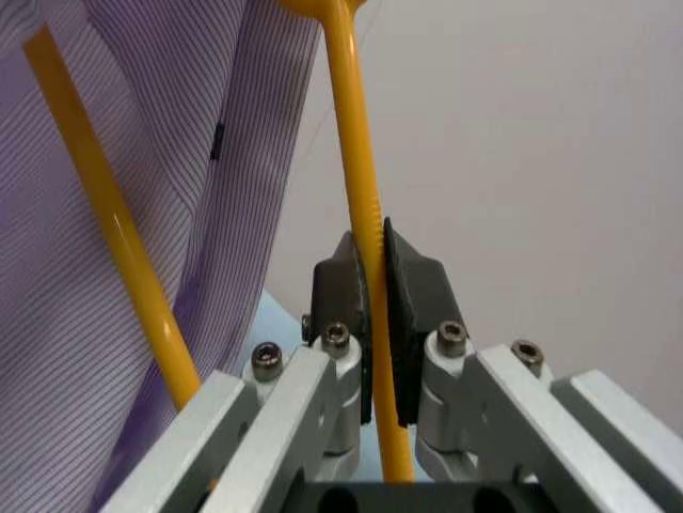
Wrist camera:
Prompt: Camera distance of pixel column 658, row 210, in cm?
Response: about 49.3 centimetres

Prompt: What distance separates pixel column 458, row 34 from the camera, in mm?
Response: about 521 millimetres

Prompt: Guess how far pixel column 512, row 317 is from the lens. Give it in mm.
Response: about 529 millimetres

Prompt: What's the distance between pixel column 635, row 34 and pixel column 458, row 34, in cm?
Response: about 25.1 centimetres

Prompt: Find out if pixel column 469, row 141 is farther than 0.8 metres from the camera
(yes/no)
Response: no

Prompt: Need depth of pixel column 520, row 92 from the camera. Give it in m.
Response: about 0.513 metres

